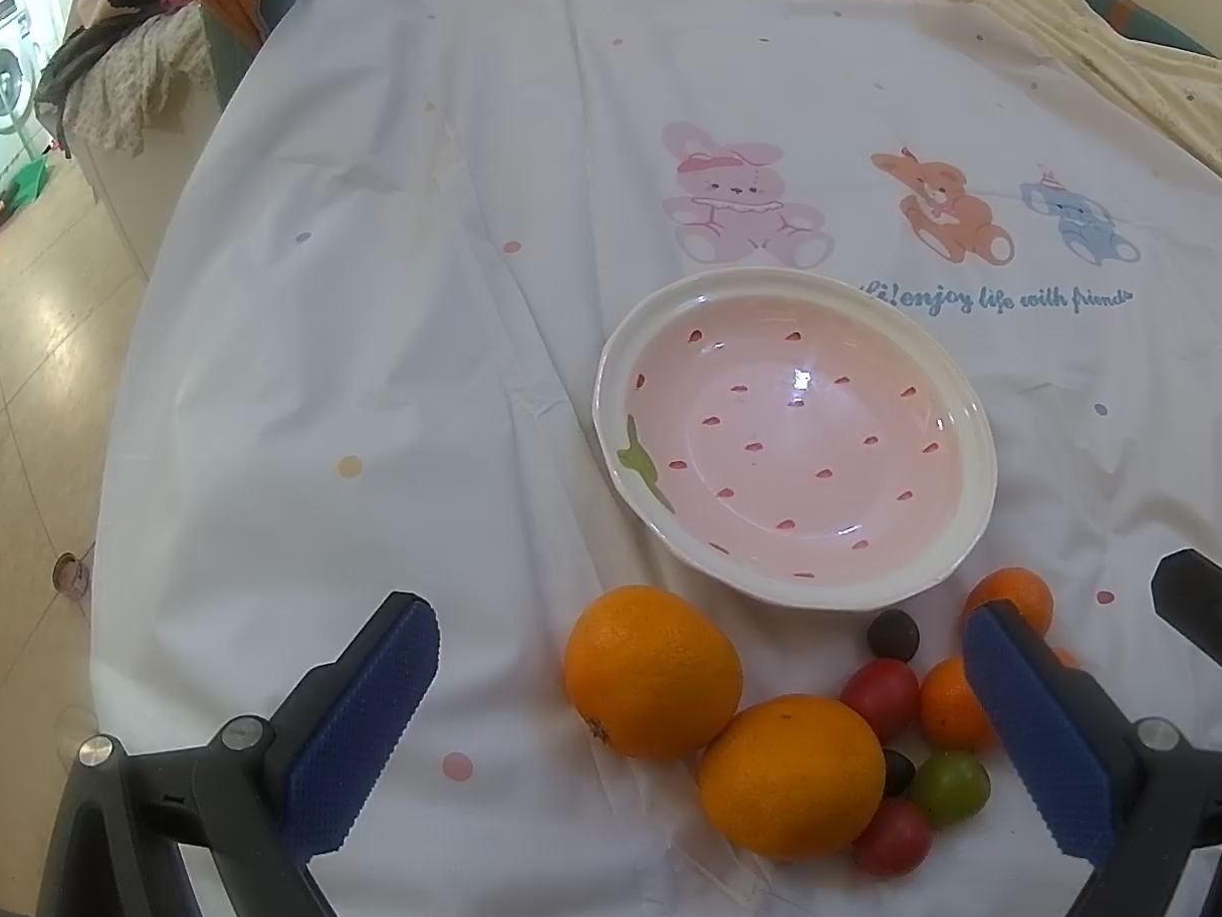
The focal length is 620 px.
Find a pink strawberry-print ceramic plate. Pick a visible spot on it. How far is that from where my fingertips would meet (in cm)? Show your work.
Where the fingertips would meet: at (696, 584), depth ≈ 13.1 cm
Pink strawberry-print ceramic plate: at (781, 425), depth ≈ 31.1 cm
Forward = object depth - fingertip depth = 31.1 - 13.1 = 18.0 cm
Right of the fingertips ≈ 4.2 cm
Down from the fingertips ≈ -3.4 cm
Total distance = √(forward² + right² + down²) = √(18.0² + 4.2² + (-3.4)²) = 18.8 cm
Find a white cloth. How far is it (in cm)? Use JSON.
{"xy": [457, 111], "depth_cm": 39.8}
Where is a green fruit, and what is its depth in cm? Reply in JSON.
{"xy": [948, 787], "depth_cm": 18.7}
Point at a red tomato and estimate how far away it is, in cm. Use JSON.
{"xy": [882, 688], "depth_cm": 21.6}
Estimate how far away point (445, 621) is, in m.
0.204
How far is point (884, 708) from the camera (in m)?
0.211
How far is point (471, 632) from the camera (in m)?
0.205
